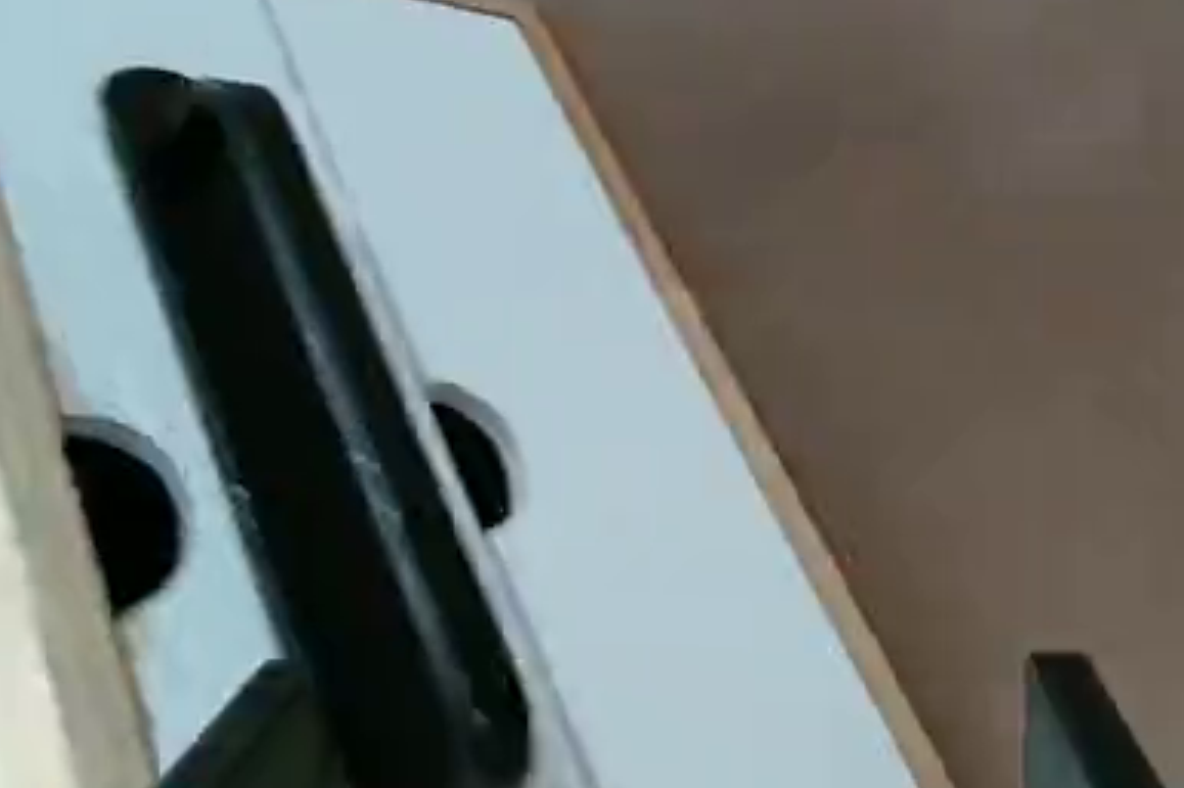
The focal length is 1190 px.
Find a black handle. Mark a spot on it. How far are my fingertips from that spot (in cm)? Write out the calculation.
Where the fingertips would meet: pixel (687, 663), depth ~ 15.6 cm
Black handle: pixel (320, 492), depth ~ 21.7 cm
Ahead = object depth - fingertip depth = 21.7 - 15.6 = 6.1 cm
Right of the fingertips ~ -7.1 cm
Down from the fingertips ~ -1.0 cm
Total distance = sqrt(ahead**2 + right**2 + down**2) = sqrt(6.1**2 + (-7.1)**2 + (-1.0)**2) = 9.4 cm
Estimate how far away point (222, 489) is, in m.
0.227
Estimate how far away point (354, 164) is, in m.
0.313
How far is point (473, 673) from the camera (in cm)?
19.9
